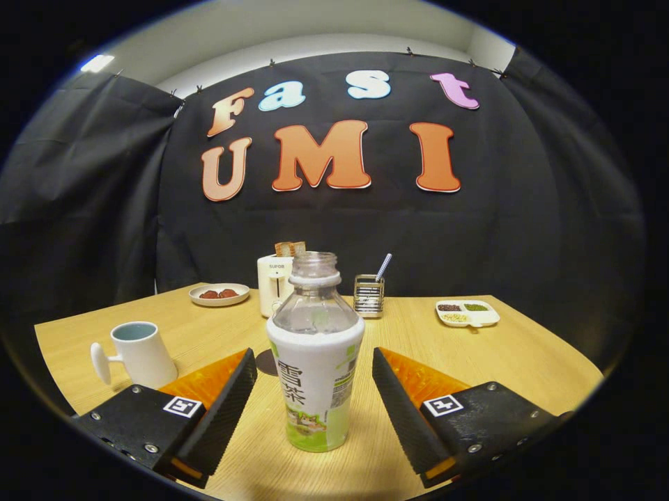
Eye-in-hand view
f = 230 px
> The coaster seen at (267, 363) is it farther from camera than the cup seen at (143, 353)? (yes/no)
yes
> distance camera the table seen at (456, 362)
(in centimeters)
29.5 centimeters
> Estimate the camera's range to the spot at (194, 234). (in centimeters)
94.6 centimeters
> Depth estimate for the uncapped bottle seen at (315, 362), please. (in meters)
0.115 meters
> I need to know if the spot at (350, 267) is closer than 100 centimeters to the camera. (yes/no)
yes
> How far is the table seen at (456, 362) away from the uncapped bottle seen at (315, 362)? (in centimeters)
31.1 centimeters
